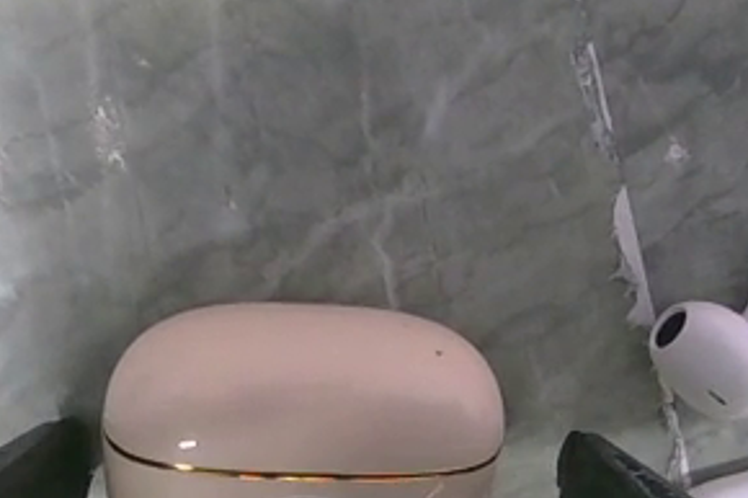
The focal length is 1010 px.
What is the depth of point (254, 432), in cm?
12.6
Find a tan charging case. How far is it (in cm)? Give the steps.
Location: (303, 401)
Edges: (103, 448), (495, 459)
Apparent size = √((495 - 103)² + (459 - 448)²) = 392 px
Actual size ≈ 5.2 cm
Distance from the camera = focal length × actual size / apparent size = 1010 × 5.2 / 392 = 13.4 cm
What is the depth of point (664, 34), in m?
0.124
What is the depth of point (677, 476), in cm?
16.4
